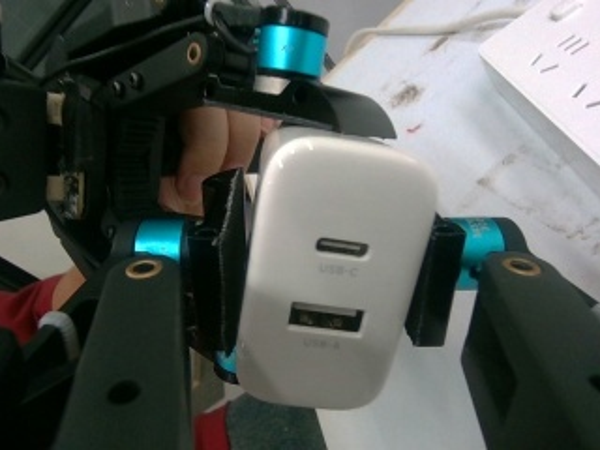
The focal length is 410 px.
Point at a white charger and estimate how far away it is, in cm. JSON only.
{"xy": [347, 194], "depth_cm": 7.7}
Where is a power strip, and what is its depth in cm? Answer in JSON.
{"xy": [580, 60], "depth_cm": 18.8}
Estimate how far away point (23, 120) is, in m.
0.13
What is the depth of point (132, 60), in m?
0.12
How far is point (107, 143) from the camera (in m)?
0.14
